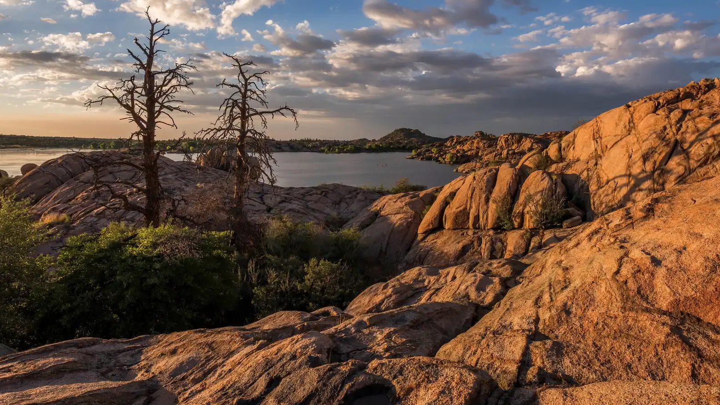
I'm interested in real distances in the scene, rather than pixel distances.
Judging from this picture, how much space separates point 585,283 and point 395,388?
3.72 metres

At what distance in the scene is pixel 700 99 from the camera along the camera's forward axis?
16.7 m

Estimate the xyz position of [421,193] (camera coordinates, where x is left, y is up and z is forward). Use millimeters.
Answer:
(-3953, 537, 26430)

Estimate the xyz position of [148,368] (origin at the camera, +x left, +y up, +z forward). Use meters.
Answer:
(3.79, -2.99, 7.69)

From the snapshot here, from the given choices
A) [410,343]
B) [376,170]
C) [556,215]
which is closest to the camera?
[410,343]

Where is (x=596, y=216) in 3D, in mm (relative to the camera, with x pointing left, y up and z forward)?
(-9771, -563, 16784)

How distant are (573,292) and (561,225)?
1135cm

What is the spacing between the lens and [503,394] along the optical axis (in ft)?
16.0

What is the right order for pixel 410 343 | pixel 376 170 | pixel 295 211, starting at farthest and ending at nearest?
pixel 376 170, pixel 295 211, pixel 410 343

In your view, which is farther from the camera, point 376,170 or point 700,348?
point 376,170

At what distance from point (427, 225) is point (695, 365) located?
17123mm

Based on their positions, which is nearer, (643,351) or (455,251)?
(643,351)

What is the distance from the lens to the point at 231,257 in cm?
1647

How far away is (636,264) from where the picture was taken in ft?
20.7

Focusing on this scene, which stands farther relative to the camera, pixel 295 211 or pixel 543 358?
pixel 295 211

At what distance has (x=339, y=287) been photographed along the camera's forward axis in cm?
1586

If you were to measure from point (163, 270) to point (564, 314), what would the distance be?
1165 cm

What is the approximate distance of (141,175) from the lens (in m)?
38.1

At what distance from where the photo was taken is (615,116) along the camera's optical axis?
19.2 metres

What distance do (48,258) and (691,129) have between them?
77.8 ft

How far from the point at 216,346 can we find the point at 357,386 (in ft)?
12.3

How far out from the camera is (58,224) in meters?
27.9

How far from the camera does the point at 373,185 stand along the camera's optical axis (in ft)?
140
